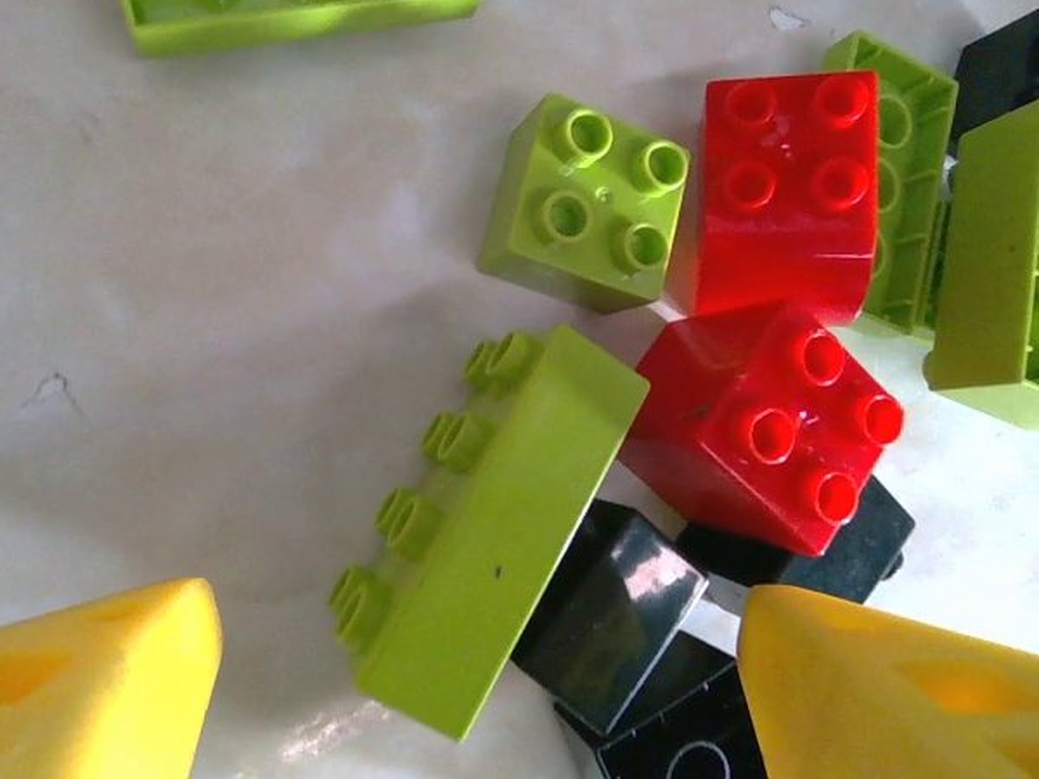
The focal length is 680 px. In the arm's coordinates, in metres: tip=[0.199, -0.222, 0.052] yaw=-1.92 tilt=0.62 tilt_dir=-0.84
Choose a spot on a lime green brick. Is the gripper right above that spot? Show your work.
Lime green brick: pixel (433, 618)
Where the gripper would land: (459, 602)
Offset right in the image ≈ -0.003 m
Offset up in the image ≈ -0.002 m
Image right, in the arm's axes = (cos(yaw), sin(yaw)) = (cos(-1.92), sin(-1.92)) = (-0.342, -0.940)
Image up, in the arm's axes = (-sin(yaw), cos(yaw)) = (0.940, -0.342)
Move = offset right * image right + offset up * image up = -0.003 * (-0.342, -0.940) + (-0.002) * (0.940, -0.342) = (-0.001, 0.004) m
Target = tip + move = (0.199, -0.222) + (-0.001, 0.004) = (0.198, -0.218) m
Length of the move = sqrt((-0.001)^2 + 0.004^2) = 0.004 m
Lined up (within 0.02 m)? 0.004 < 0.02, so yes
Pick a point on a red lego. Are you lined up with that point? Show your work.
Red lego: pixel (764, 428)
Where the gripper would land: (459, 602)
Offset right in the image ≈ 0.049 m
Offset up in the image ≈ 0.026 m
Image right, in the arm's axes = (cos(yaw), sin(yaw)) = (cos(-1.92), sin(-1.92)) = (-0.342, -0.940)
Image up, in the arm's axes = (-sin(yaw), cos(yaw)) = (0.940, -0.342)
Move = offset right * image right + offset up * image up = 0.049 * (-0.342, -0.940) + 0.026 * (0.940, -0.342) = (0.008, -0.055) m
Target = tip + move = (0.199, -0.222) + (0.008, -0.055) = (0.207, -0.277) m
Length of the move = sqrt(0.008^2 + (-0.055)^2) = 0.056 m
Lined up (within 0.02 m)? 0.056 >= 0.02, so no
